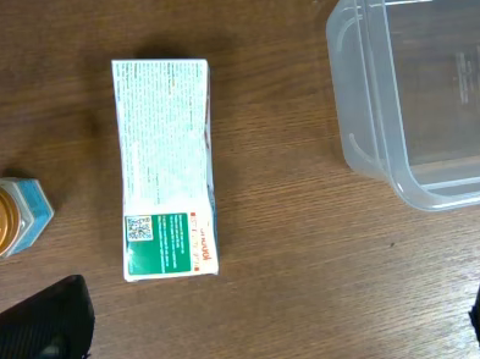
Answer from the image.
Input: To widen the gap from the white-and-green carton at 161,87, which vertical direction should the gripper move in the picture?
[A] up
[B] down
Output: [B] down
Input: Horizontally, does moving the gripper right lead away from the white-and-green carton at 161,87?
[A] No
[B] Yes
Output: [B] Yes
Input: If we drive the gripper forward 300 millimeters, do the fingertips go past the point where they'd be even with the white-and-green carton at 161,87?
[A] Yes
[B] No
Output: [A] Yes
